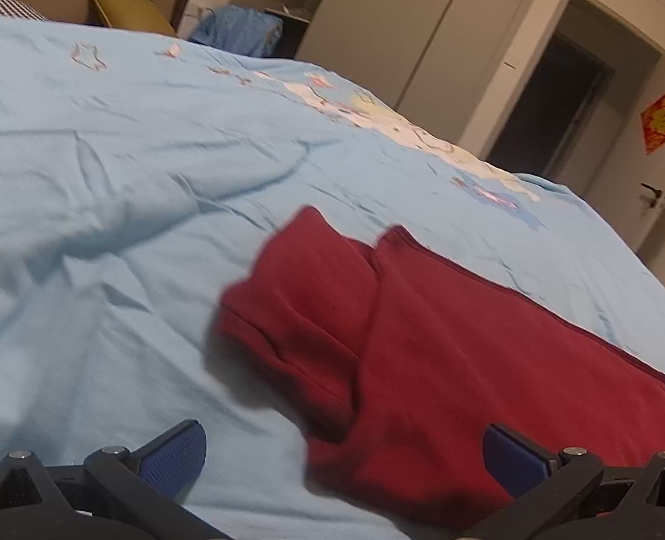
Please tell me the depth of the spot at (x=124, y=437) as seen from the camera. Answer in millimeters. roughly 135 mm
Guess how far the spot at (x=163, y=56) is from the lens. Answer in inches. roughly 32.5 in
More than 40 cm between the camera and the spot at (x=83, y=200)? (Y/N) N
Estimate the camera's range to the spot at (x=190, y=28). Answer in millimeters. roughly 2276 mm
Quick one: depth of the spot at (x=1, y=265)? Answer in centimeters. roughly 13.9 cm
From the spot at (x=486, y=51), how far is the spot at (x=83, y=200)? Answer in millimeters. roughly 2899 mm
